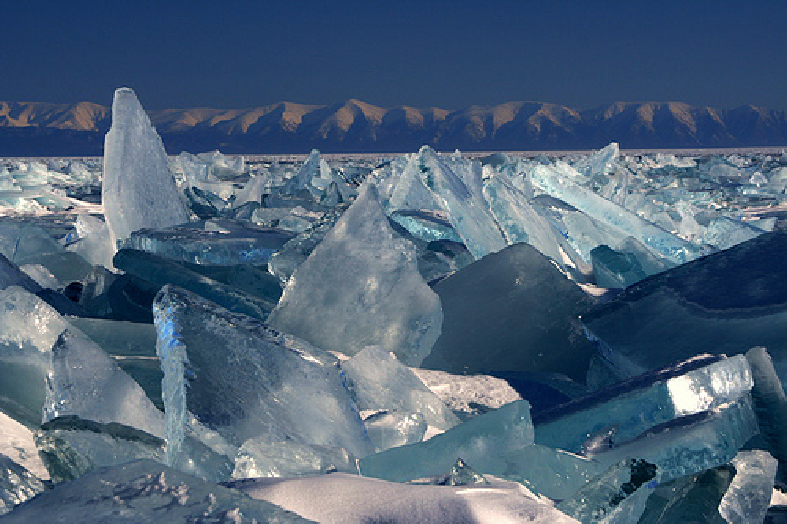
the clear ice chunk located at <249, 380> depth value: 420.6cm.
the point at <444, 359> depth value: 574.2cm.
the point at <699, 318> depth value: 516.3cm.
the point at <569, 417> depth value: 450.9cm.
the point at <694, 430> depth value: 412.4cm.
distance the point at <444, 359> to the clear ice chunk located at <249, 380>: 173.5cm.
